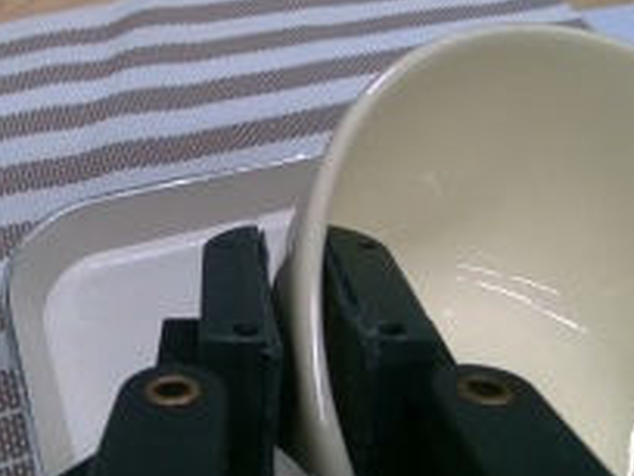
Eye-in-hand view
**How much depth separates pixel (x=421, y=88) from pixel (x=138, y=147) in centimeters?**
10.5 cm

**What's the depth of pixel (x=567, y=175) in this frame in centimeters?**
14.2 cm

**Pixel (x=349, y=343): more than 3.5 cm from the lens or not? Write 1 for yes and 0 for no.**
1

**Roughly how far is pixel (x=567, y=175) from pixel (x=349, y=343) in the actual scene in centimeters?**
8.2 cm

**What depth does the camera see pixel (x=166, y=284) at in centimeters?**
19.3 cm

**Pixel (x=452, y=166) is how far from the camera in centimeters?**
13.8 cm

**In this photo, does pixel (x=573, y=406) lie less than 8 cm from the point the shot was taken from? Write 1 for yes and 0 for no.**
0

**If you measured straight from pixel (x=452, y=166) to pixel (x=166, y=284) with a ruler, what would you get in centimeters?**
9.3 cm

